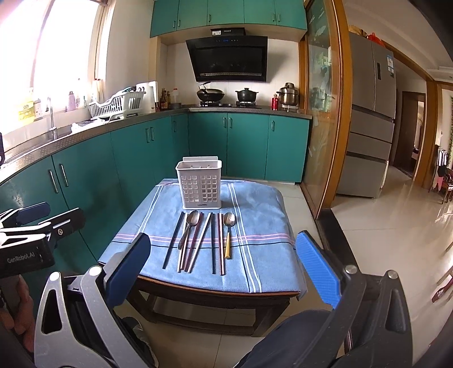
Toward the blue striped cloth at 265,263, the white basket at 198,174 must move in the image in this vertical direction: down.
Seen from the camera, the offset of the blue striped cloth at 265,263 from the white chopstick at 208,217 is 6.0 inches right, 3.5 inches down and 6.5 inches back.
